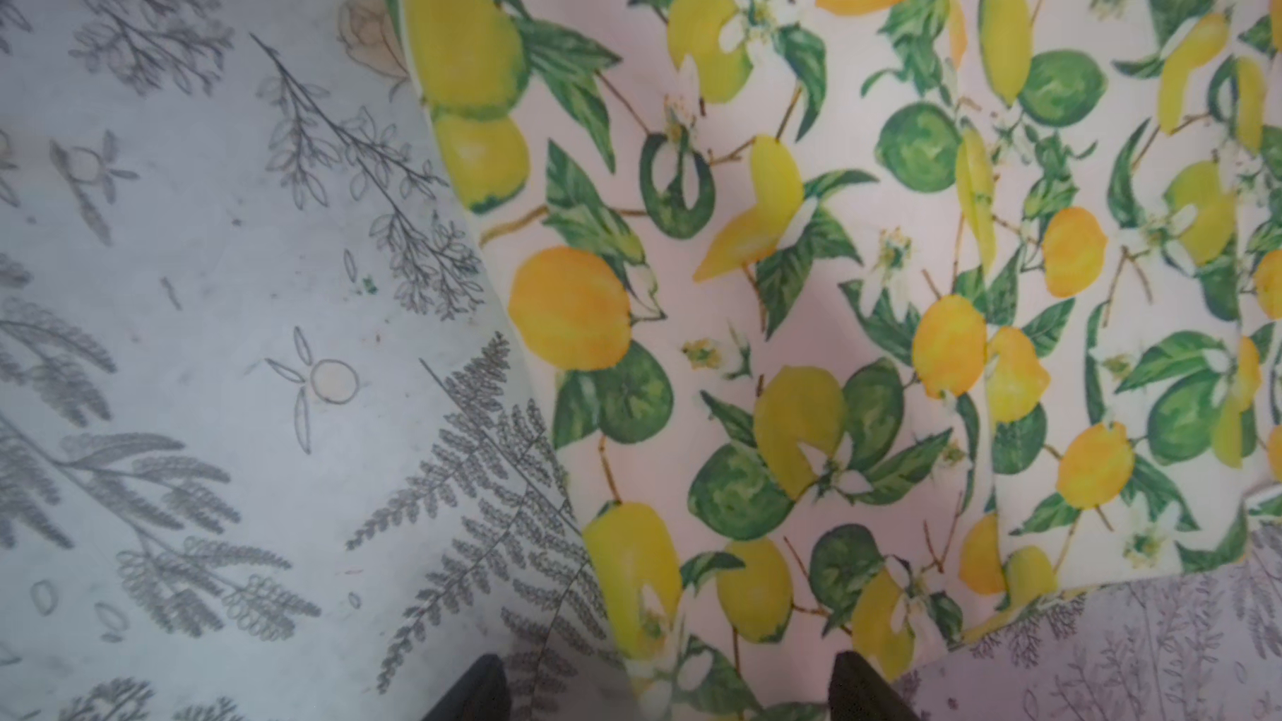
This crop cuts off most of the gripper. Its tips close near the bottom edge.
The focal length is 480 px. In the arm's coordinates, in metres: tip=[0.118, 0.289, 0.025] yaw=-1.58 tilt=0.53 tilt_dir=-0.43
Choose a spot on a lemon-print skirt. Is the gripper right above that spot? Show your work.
Lemon-print skirt: pixel (925, 269)
Spot straight below the gripper: (664, 684)
Offset right in the image ≈ 0.059 m
Offset up in the image ≈ 0.081 m
Image right, in the arm's axes = (cos(yaw), sin(yaw)) = (cos(-1.58), sin(-1.58)) = (-0.009, -1.000)
Image up, in the arm's axes = (-sin(yaw), cos(yaw)) = (1.000, -0.009)
Move = offset right · image right + offset up · image up = 0.059 · (-0.009, -1.000) + 0.081 · (1.000, -0.009) = (0.080, -0.060) m
Target = tip + move = (0.118, 0.289) + (0.080, -0.060) = (0.198, 0.229) m
Distance to move = √(0.080² + (-0.060)²) = 0.100 m
Lined up (within 0.02 m)? 0.100 ≥ 0.02, so no
